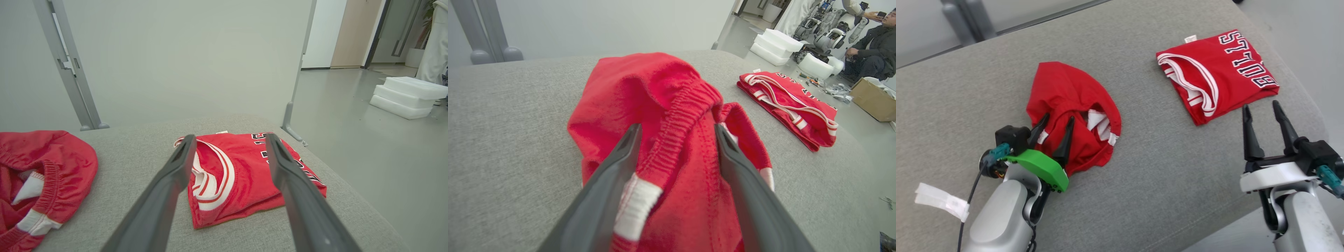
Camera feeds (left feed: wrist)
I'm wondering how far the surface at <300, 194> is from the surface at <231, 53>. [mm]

778 mm

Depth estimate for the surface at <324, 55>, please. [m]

3.346 m

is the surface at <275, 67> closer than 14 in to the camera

no

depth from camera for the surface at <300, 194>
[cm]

6.9 cm

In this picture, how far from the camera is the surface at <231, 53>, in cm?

76.5 cm

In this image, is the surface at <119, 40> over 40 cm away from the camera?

yes

